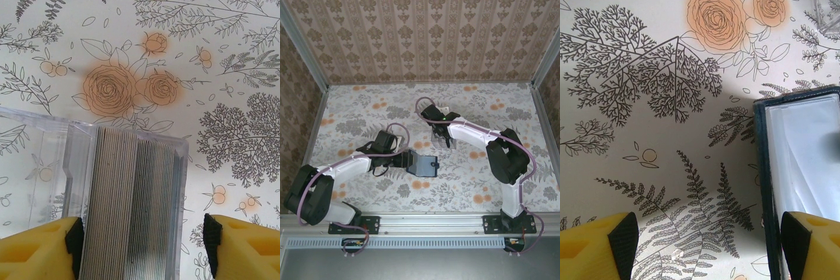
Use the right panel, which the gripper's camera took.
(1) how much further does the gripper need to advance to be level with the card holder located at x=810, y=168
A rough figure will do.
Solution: 6 cm
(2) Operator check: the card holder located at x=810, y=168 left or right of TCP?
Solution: right
